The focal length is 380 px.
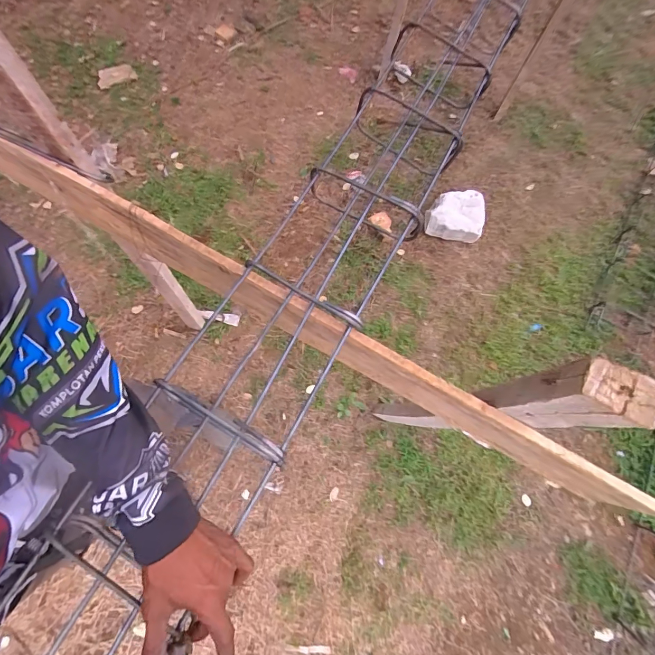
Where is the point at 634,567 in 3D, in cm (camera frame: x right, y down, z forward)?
(86.7, 68.2, 120.5)

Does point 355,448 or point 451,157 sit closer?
point 451,157

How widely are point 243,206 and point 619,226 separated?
58.82 inches

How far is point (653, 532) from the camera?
121.5 cm

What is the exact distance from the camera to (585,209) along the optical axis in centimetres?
164.4

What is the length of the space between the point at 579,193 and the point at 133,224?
5.841ft

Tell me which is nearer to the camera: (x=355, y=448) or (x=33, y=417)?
(x=33, y=417)

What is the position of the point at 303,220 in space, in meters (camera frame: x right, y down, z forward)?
(-0.100, -0.433, 1.514)

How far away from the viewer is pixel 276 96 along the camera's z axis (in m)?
1.698

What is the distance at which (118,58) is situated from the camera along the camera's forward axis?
1.589 m

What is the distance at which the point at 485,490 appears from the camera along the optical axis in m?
1.240

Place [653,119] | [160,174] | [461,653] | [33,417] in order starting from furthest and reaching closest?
[653,119]
[160,174]
[461,653]
[33,417]

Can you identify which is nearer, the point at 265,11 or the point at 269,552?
the point at 269,552

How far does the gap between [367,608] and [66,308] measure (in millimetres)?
1161

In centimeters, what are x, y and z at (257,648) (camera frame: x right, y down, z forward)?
(-19.1, 85.0, 103.8)

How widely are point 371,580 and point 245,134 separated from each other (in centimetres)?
166.9

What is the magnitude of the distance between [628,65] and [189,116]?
2.092 meters

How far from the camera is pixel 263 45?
174.4 centimetres

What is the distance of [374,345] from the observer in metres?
0.523

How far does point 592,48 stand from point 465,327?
1623 mm

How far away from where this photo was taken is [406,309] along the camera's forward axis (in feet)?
4.686

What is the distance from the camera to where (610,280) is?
5.082ft

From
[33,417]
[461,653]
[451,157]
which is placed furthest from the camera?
[461,653]
